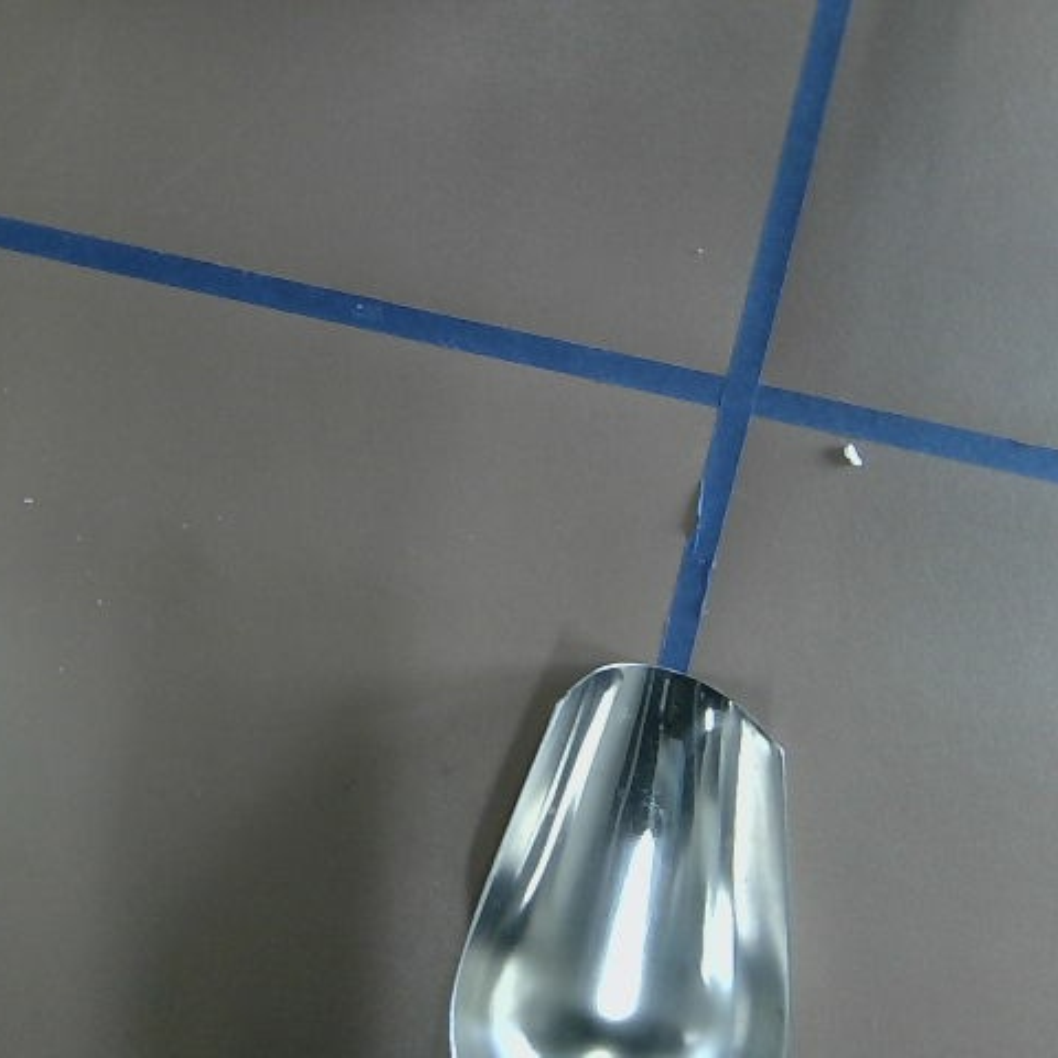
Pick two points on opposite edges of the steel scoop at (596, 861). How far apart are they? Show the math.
Actual size ≈ 9.0 cm
Opposite edges: (494, 861), (785, 861)
Apparent size = 785 − 494 = 291 px
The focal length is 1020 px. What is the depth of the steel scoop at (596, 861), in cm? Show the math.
Depth = focal length × actual size ÷ apparent size = 1020 × 9.0 ÷ 291 = 31.5 cm
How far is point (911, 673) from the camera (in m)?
0.323
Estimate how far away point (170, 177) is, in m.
0.327
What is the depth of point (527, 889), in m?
0.310
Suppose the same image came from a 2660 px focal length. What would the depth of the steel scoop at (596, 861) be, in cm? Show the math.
Depth = focal length × actual size ÷ apparent size = 2660 × 9.0 ÷ 291 = 82.3 cm
